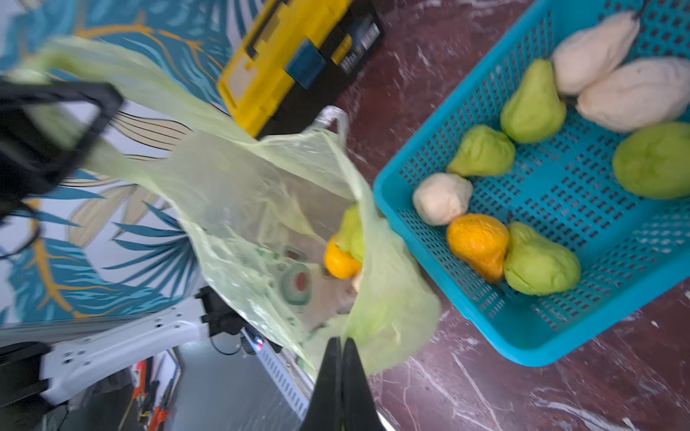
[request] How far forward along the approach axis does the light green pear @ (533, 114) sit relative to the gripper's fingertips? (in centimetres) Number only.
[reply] 26.3
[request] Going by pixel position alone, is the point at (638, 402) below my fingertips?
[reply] yes
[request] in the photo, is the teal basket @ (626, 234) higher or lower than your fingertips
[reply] higher
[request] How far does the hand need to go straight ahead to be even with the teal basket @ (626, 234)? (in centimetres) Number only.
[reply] 17.6
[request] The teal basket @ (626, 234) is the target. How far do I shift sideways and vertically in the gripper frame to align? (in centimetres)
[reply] right 32.5, down 5.6
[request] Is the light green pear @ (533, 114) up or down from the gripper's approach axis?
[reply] up
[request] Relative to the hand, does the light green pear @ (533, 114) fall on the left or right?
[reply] right
